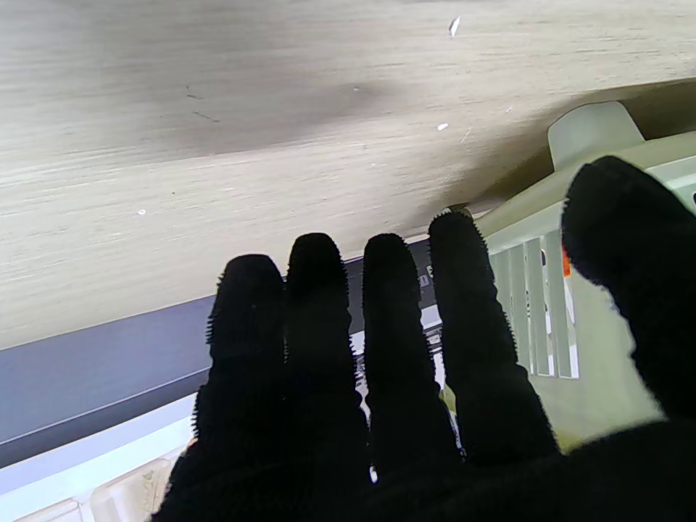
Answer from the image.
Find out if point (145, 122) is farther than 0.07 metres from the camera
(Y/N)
Y
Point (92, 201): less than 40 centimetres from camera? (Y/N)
Y
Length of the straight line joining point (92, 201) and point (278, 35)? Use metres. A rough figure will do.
Best guess: 0.12 metres.
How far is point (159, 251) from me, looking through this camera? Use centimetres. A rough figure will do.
It's about 29 centimetres away.
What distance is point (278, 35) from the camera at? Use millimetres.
Approximately 113 millimetres.
